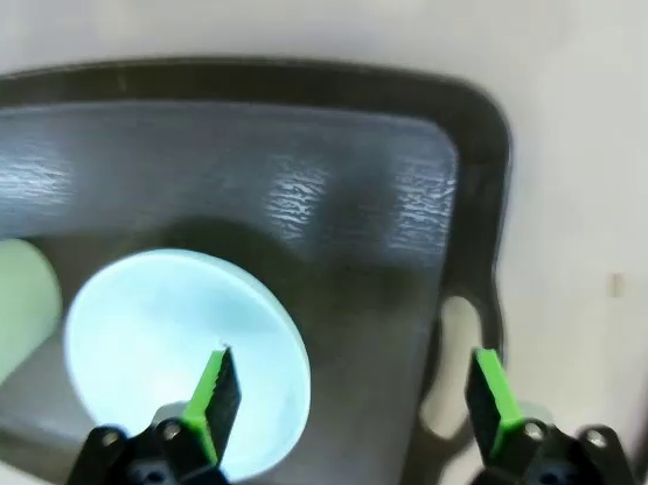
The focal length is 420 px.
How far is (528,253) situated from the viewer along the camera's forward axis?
0.20 meters

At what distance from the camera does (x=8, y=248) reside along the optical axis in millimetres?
193

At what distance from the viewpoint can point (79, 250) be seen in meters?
0.21

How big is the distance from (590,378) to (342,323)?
0.16m

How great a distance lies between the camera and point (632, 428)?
0.23 m

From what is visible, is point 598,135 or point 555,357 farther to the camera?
point 555,357

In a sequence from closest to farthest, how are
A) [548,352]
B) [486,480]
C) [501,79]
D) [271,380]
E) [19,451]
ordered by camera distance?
[486,480] < [271,380] < [501,79] < [548,352] < [19,451]

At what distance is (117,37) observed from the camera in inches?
7.41

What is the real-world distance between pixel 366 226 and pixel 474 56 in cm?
10.0

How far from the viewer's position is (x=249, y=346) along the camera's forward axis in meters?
0.17

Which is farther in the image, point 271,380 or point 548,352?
point 548,352

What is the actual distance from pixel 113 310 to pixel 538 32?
9.49 inches

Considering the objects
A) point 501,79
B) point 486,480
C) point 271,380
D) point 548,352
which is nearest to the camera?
point 486,480

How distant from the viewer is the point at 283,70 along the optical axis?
167 mm

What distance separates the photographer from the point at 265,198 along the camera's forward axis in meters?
0.20

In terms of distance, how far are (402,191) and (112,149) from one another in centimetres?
15.0

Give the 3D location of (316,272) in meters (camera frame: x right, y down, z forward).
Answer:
(-0.004, 0.015, 0.209)

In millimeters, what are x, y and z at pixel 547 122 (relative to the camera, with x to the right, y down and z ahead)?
(113, -62, 189)

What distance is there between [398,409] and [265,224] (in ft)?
0.42

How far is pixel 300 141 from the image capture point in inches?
7.71

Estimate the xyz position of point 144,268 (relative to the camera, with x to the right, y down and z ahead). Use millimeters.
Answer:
(-71, 10, 157)

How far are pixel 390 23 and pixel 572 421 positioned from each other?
26.5 cm
